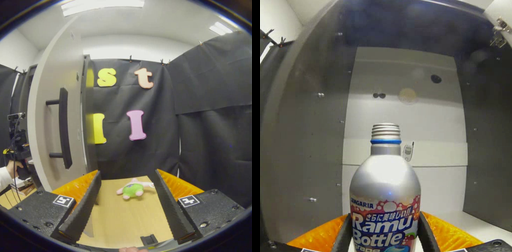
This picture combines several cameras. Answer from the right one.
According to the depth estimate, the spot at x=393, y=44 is 472 mm from the camera.
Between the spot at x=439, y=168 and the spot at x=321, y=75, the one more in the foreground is the spot at x=321, y=75.
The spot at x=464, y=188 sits 360 mm from the camera.
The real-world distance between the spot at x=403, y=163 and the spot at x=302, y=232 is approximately 153 mm.
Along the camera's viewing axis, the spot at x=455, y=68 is 479 mm out.
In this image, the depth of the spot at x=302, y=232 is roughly 124 mm.
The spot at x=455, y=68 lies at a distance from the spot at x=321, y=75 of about 444 mm.
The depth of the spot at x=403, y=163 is 111 mm.
